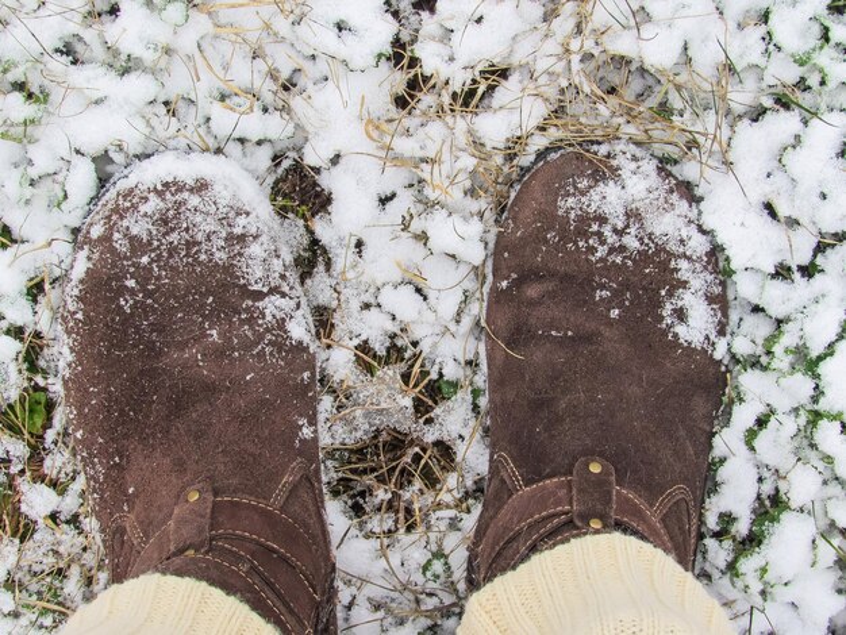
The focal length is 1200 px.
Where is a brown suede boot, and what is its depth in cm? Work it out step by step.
Position in the image: (599, 362)
Opposite edges: (583, 532), (619, 147)
Size in pixels = sqrt((619 - 583)^2 + (532 - 147)^2) = 387 px
Physical size: about 17.0 cm
Depth = focal length * physical size / size in pixels = 1200 * 17.0 / 387 = 52.7 cm
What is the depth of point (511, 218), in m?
0.53
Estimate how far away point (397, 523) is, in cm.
55.9
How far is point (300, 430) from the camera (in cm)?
53.0
